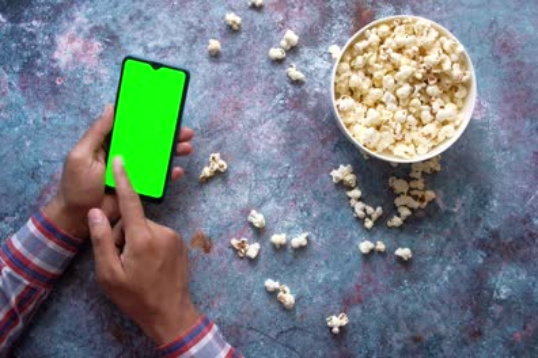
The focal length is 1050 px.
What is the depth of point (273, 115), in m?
1.297
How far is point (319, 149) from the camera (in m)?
1.298
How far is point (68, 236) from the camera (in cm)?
124.4
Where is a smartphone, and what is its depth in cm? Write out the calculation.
Position in the image: (147, 124)
Endpoints: (140, 194), (152, 61)
Size in pixels = √((152 − 140)² + (194 − 61)²) = 134 px
True size ≈ 15.6 cm
Distance = focal length × true size ÷ size in pixels = 1050 × 15.6 ÷ 134 = 122.2 cm
